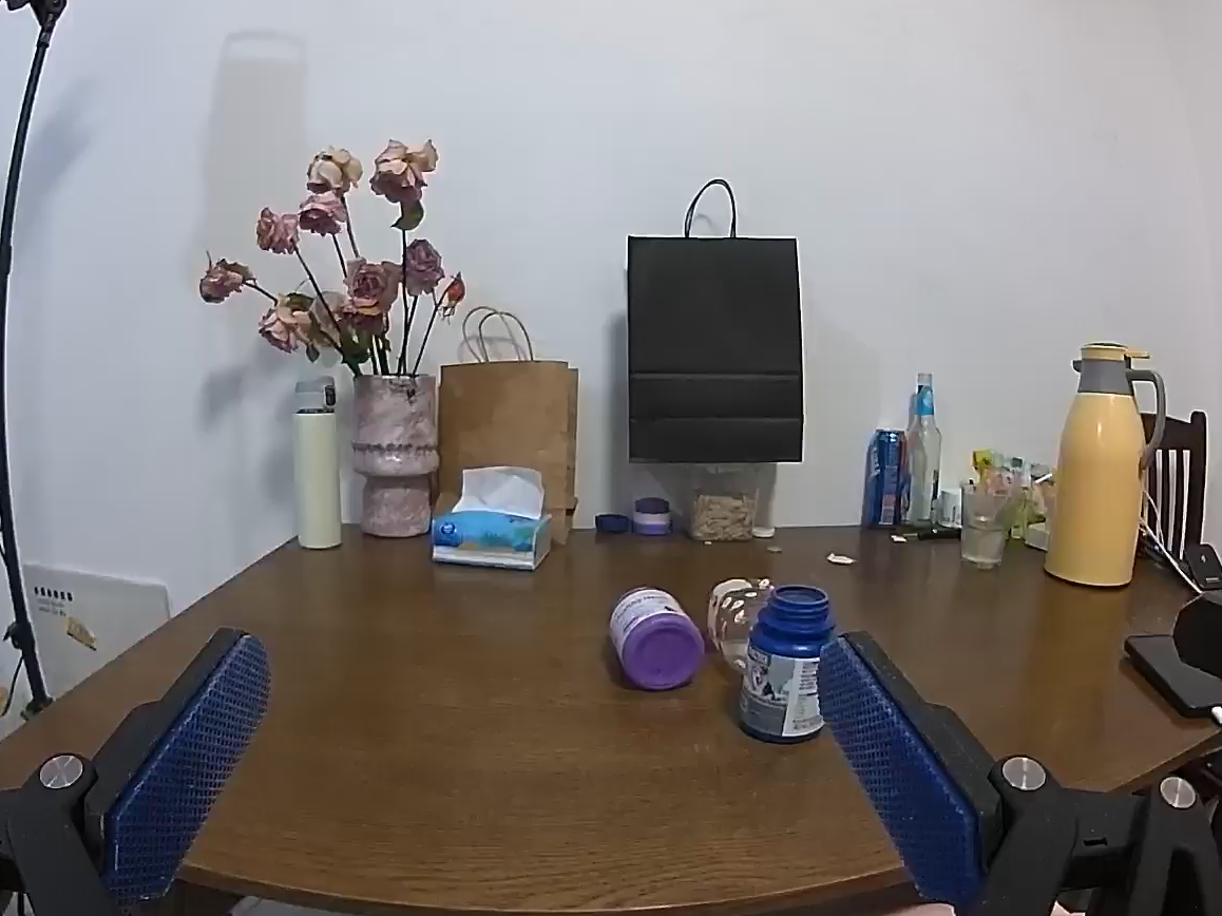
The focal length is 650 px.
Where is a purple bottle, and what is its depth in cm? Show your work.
Position in the image: (654, 640)
Edges: (613, 657), (695, 622)
Size in pixels = sqrt((695 - 613)**2 + (657 - 622)**2) = 89 px
Actual size ~ 6.6 cm
Depth = focal length * actual size / size in pixels = 650 * 6.6 / 89 = 48.2 cm
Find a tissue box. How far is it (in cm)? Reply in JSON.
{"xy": [491, 531], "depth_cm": 79.9}
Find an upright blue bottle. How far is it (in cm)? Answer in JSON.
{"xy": [784, 666], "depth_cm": 37.7}
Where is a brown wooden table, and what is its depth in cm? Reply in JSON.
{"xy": [441, 724], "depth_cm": 42.0}
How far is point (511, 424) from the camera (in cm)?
95.9
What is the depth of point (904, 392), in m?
1.006
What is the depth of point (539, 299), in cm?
100.7
